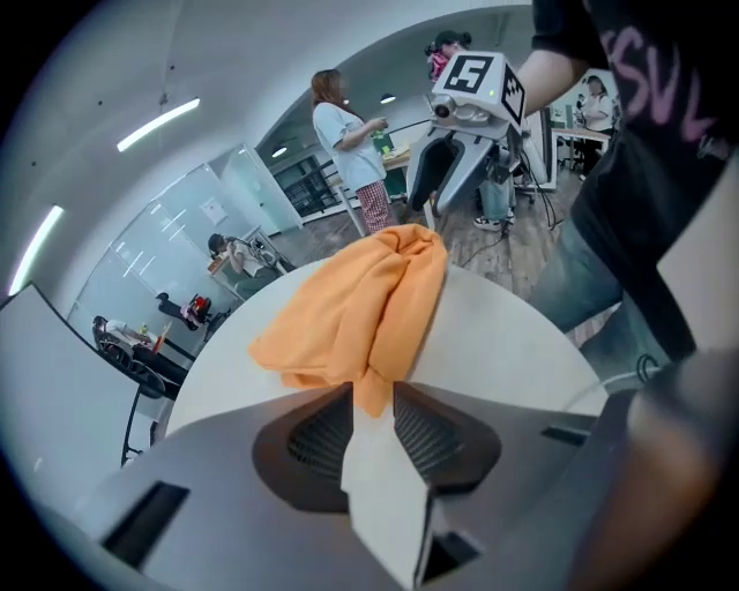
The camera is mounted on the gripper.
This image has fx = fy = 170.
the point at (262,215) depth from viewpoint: 12.6 feet
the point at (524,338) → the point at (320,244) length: 9.1 feet
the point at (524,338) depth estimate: 0.5 feet
